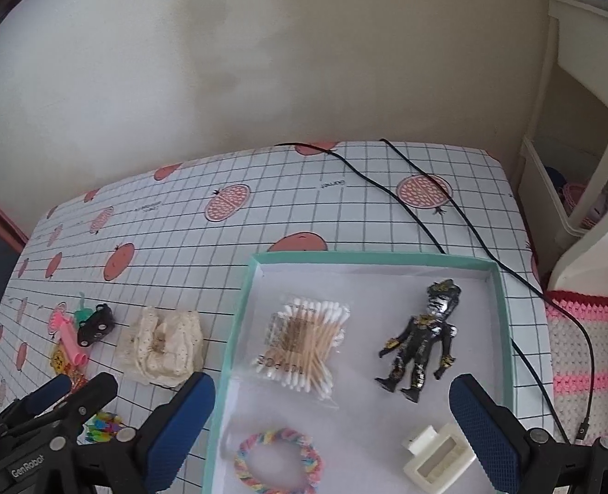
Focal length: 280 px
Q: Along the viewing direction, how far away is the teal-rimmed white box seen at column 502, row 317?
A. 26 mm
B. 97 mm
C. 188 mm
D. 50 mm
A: C
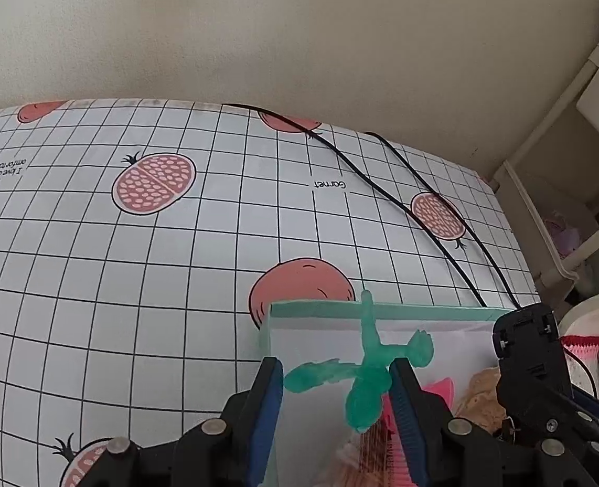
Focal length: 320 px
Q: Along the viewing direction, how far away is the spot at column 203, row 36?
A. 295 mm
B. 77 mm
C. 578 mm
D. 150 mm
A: A
